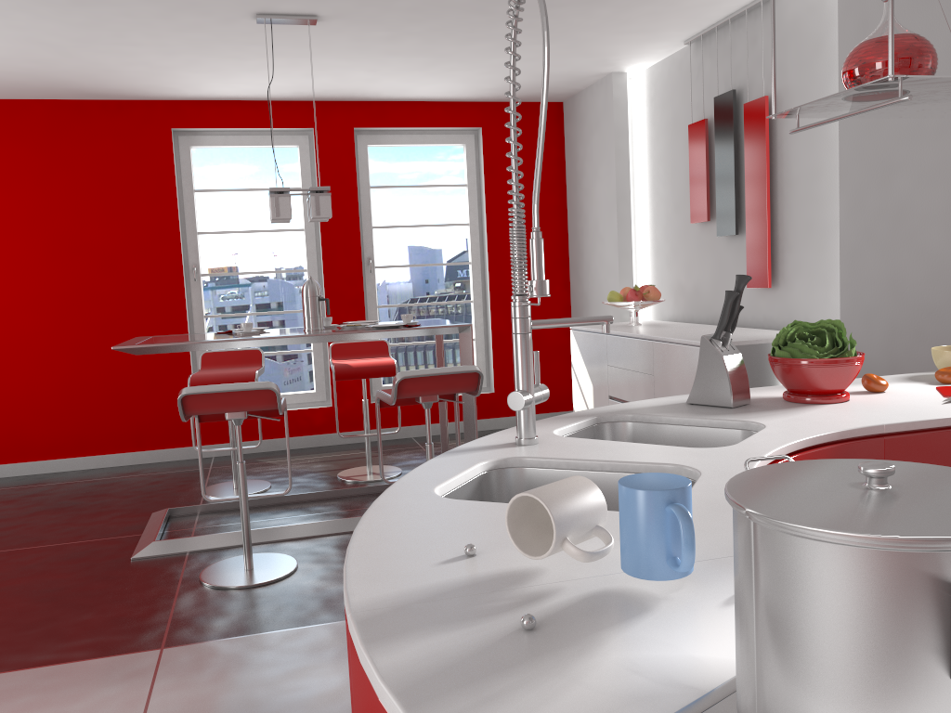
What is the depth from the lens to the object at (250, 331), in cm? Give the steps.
Opposite edges: (230, 330), (265, 330)
True size across the view ≈ 19.3 cm
Size in pixels = 265 − 230 = 35 px
Focal length ≈ 820 px
Distance = focal length × true size / size in pixels = 820 × 19.3 / 35 = 452.2 cm
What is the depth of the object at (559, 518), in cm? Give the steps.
Opposite edges: (506, 518), (606, 518)
True size across the view ≈ 12.0 cm
Size in pixels = 606 − 506 = 100 px
Distance = focal length × true size / size in pixels = 820 × 12.0 / 100 = 98.4 cm
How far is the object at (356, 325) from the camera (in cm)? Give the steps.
Opposite edges: (335, 326), (377, 324)
True size across the view ≈ 22.2 cm
Size in pixels = √((377 − 335)² + (326 − 324)²) = 42 px
Distance = focal length × true size / size in pixels = 820 × 22.2 / 42 = 433.4 cm
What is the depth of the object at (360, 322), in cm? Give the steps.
Opposite edges: (342, 323), (378, 322)
True size across the view ≈ 20.7 cm
Size in pixels = √((378 − 342)² + (323 − 322)²) = 36 px
Distance = focal length × true size / size in pixels = 820 × 20.7 / 36 = 471.5 cm
